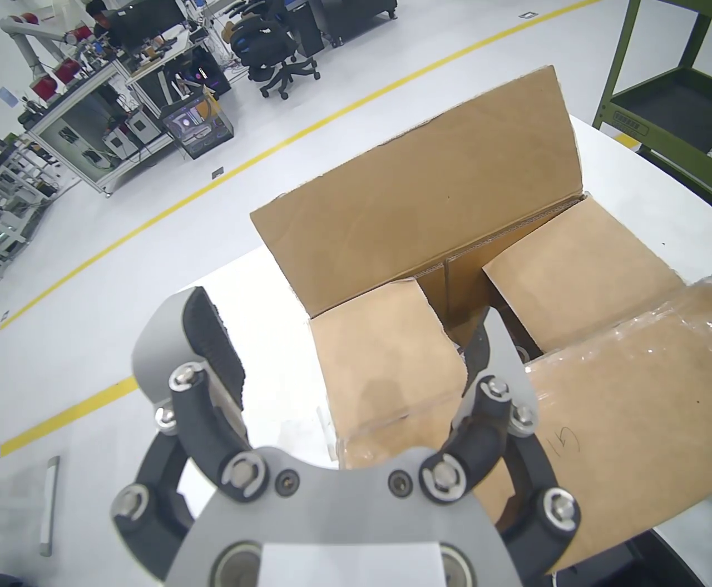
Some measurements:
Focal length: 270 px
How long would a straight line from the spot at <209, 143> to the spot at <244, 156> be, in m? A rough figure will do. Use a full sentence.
Between the spot at <209, 143> and the spot at <244, 156>, the distance is 0.5 m.

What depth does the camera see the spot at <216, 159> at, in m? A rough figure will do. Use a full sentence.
The range from the camera to the spot at <216, 159> is 2.3 m.

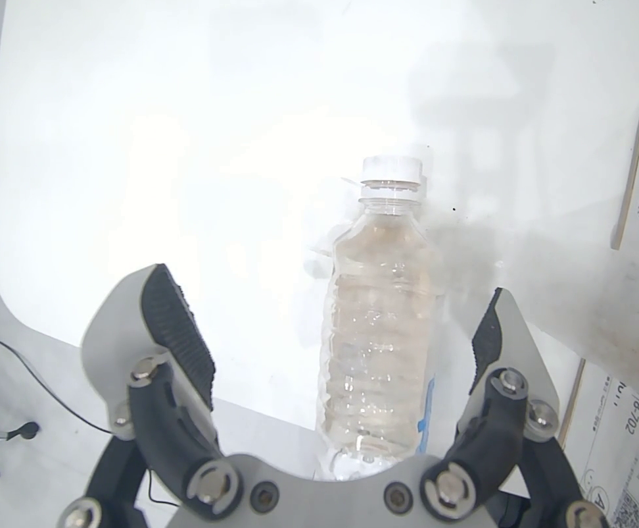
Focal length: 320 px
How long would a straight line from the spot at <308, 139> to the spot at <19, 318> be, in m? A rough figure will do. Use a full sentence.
Between the spot at <308, 139> and the spot at <19, 318>, the distance is 0.3 m.

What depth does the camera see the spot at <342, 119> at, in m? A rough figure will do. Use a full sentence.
The range from the camera to the spot at <342, 119> is 0.2 m.

